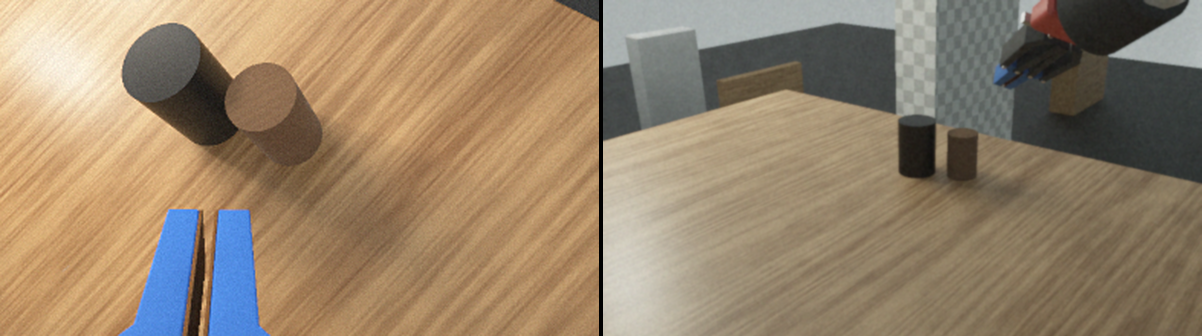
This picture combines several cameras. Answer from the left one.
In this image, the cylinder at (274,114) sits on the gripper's right.
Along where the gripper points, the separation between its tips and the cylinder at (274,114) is 113 millimetres.
